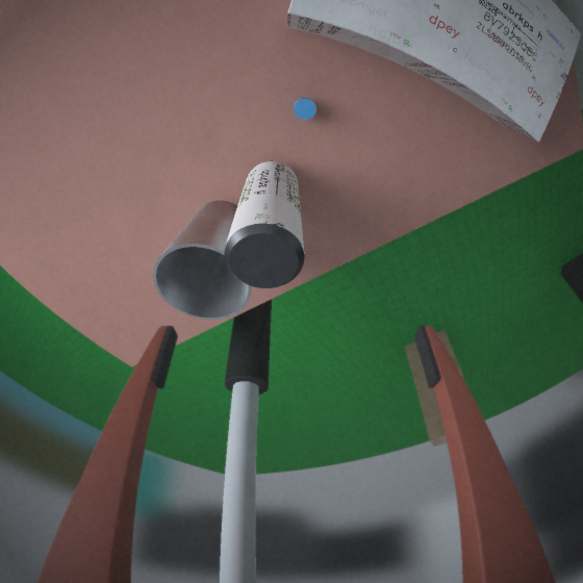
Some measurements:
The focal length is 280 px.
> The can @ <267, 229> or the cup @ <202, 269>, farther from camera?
the cup
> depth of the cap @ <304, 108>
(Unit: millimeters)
212 millimetres
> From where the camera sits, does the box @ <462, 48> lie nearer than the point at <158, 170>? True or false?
true
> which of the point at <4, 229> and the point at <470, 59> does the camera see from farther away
the point at <4, 229>
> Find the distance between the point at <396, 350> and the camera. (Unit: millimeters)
1630 millimetres
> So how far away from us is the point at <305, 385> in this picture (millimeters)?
1908 millimetres
